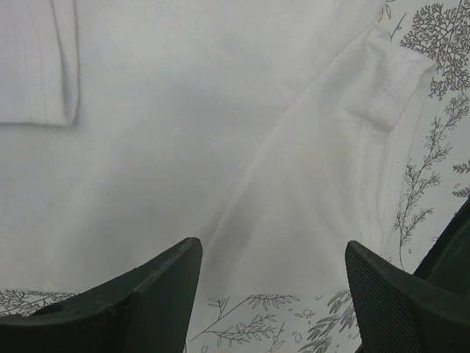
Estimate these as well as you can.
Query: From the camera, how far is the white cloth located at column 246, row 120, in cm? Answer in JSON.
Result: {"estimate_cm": 19}
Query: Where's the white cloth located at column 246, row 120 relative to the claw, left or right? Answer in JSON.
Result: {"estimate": "left"}
